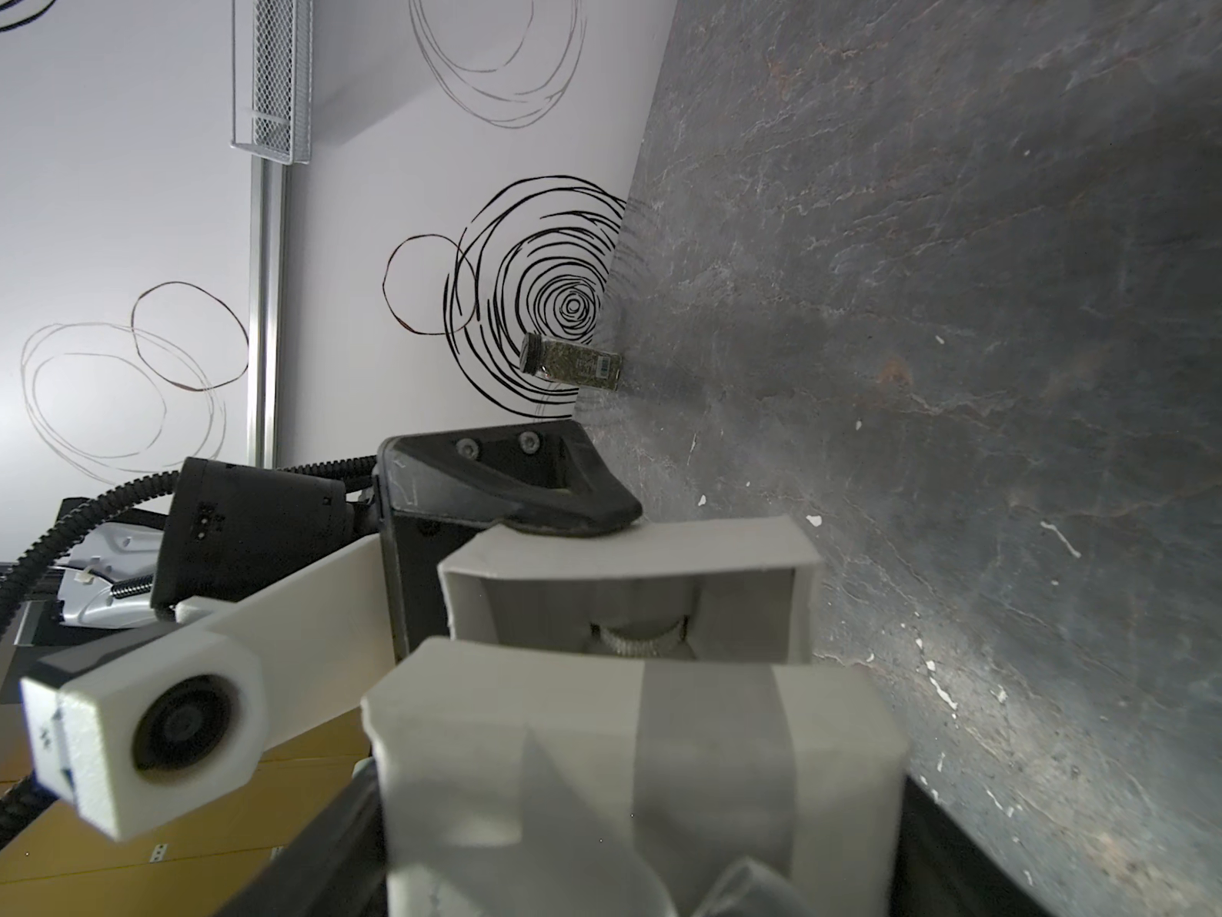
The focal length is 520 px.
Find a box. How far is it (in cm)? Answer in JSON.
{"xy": [581, 782], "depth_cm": 6.6}
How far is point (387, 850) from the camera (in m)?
0.075
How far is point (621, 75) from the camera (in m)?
0.631
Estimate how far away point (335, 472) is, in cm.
24.3
